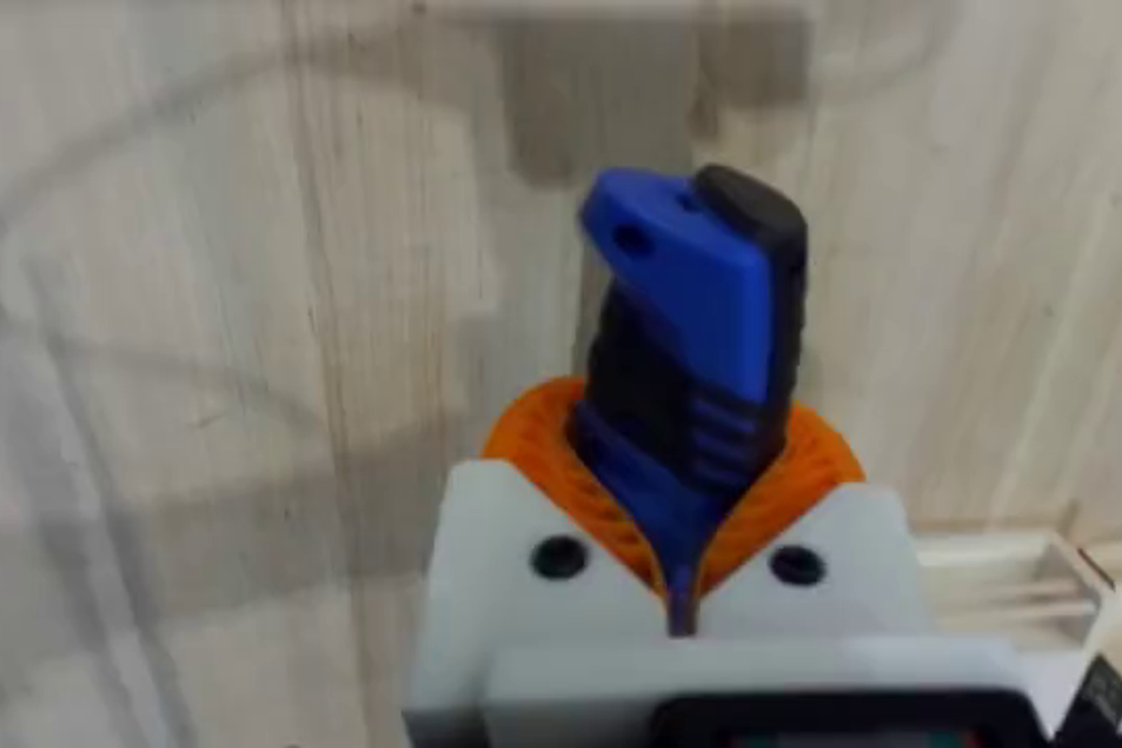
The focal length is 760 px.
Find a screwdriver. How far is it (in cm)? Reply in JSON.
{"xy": [692, 312], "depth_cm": 15.6}
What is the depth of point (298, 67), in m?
0.25
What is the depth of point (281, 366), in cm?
29.1
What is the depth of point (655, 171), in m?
0.29
